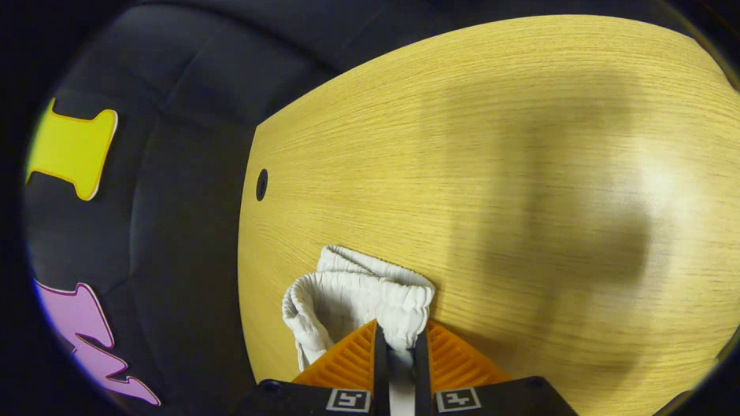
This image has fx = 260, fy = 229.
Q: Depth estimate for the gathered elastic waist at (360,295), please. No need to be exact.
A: 0.17 metres
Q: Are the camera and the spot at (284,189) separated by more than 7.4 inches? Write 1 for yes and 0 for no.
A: 1
